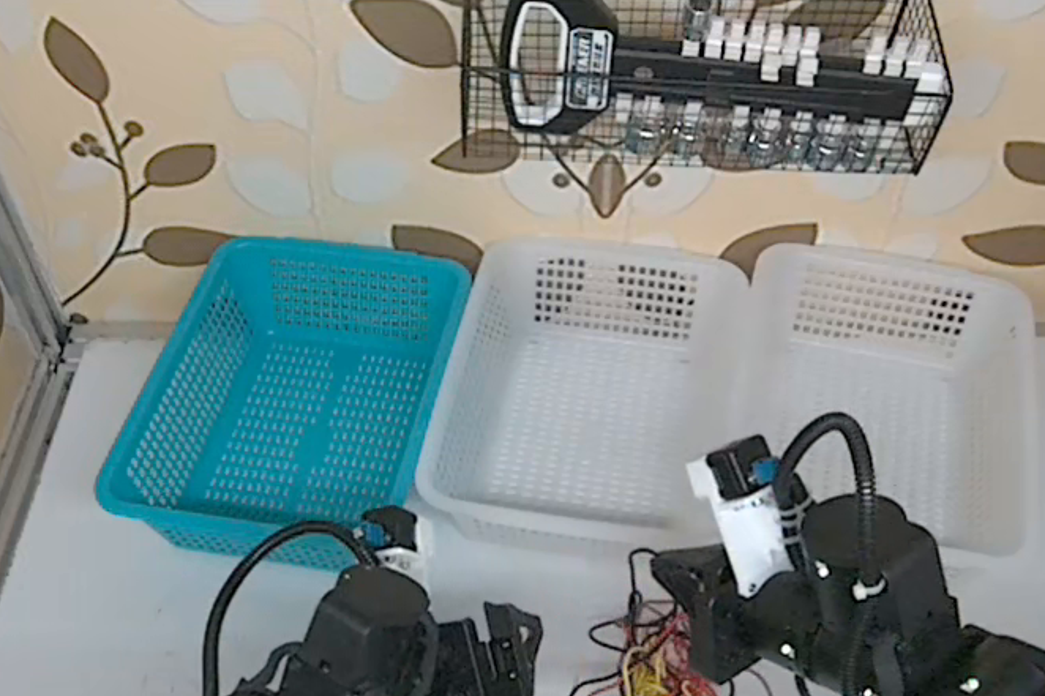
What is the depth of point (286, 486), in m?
1.102
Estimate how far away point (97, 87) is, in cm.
104.5
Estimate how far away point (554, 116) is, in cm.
89.2
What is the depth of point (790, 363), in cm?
119.1
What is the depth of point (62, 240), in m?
1.182
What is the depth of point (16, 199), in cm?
114.1
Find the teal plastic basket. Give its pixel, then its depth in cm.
(302, 390), 117.6 cm
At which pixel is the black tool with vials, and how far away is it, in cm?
(745, 87), 83.8 cm
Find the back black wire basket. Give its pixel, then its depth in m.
(600, 30), 0.831 m
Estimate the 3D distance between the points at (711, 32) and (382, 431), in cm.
50.8
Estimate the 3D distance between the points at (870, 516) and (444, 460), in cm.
50.4
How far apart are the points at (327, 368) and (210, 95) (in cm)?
29.0
